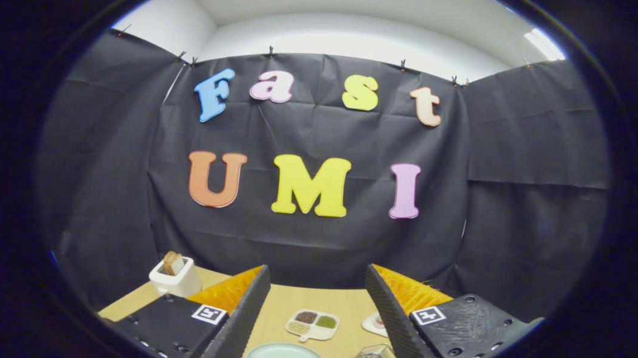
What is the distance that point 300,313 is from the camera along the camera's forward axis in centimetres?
51.6

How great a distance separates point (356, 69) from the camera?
93.9 cm

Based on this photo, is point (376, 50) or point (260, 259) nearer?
point (260, 259)

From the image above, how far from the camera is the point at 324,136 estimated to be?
2.934ft

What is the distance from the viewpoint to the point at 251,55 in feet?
3.01

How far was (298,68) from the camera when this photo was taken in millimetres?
927

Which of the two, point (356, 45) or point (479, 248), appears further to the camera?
point (356, 45)

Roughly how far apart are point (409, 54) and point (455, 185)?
41.11 inches

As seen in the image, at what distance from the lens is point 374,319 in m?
0.48

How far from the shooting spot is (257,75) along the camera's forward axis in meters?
0.91

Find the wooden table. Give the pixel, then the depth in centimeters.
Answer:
(349,310), 56.7 centimeters

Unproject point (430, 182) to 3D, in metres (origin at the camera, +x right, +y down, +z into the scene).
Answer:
(0.579, 0.016, 0.891)

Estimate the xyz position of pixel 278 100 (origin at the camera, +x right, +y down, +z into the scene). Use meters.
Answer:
(-0.207, -0.465, 0.902)

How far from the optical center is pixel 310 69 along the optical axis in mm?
927

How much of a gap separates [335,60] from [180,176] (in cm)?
113.9

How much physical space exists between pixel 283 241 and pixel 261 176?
0.36m

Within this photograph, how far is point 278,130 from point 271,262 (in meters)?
0.72

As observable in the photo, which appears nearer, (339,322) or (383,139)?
(339,322)

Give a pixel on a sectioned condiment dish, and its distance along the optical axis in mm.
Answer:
(312, 325), 453 mm

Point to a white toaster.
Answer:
(177,280)
